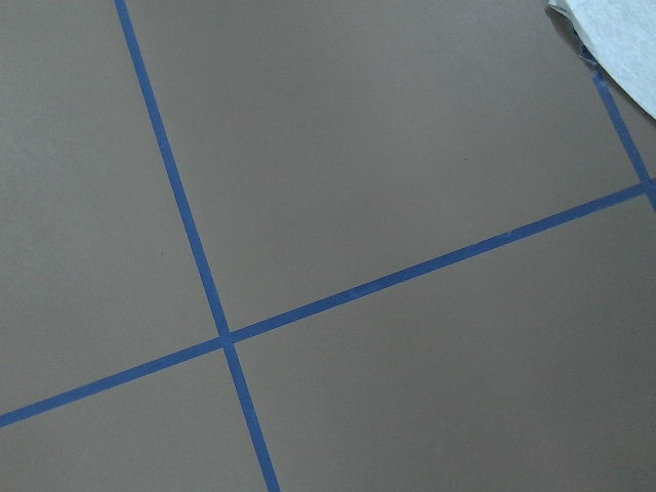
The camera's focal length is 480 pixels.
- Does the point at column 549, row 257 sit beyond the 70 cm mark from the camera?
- no
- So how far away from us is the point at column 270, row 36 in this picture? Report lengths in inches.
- 18.3 in
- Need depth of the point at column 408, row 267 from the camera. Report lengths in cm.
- 42.9 cm
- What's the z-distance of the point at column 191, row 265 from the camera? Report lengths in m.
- 0.437 m
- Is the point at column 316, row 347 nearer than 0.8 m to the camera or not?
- yes
